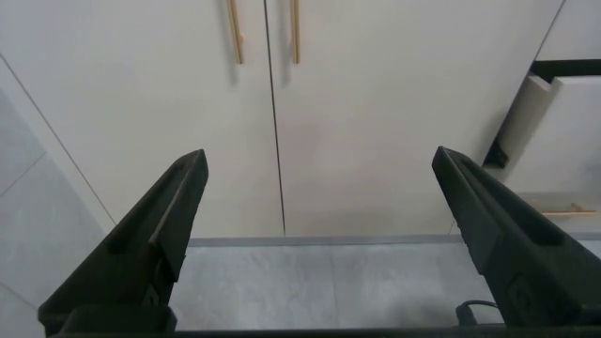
Question: Give the depth of point 114,176 relative to the camera. Use centimeters.
Answer: 57.5 cm

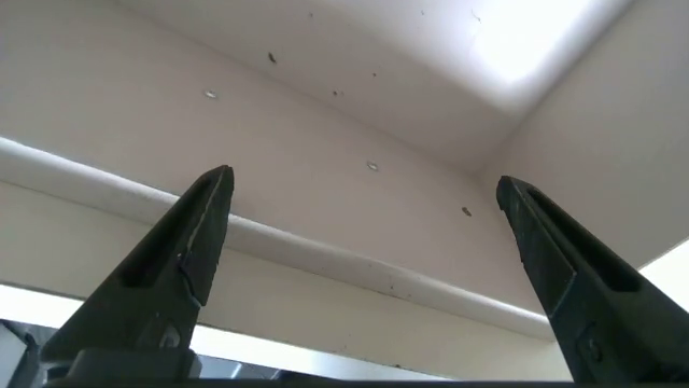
Question: Give the depth of point 395,129 relative to the camera. Use centimeters.
Answer: 25.7 cm

